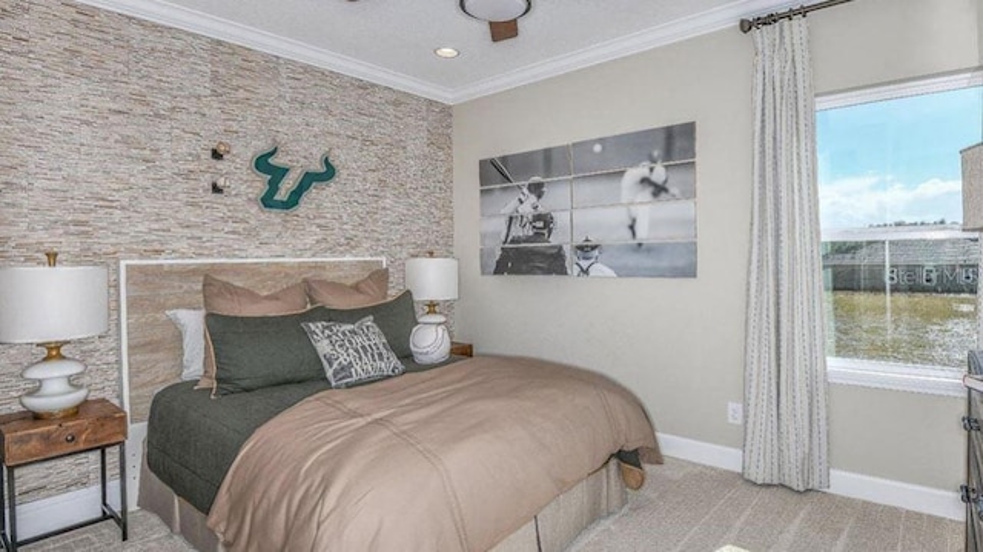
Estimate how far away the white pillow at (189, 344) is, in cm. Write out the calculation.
Opposite edges: (184, 308), (188, 380)
True span ~ 39.3 cm
Span in pixels = sqrt((188 - 184)**2 + (380 - 308)**2) = 72 px
Focal length ~ 530 px
Distance from the camera = focal length * true span / span in pixels = 530 * 39.3 / 72 = 289.3 cm
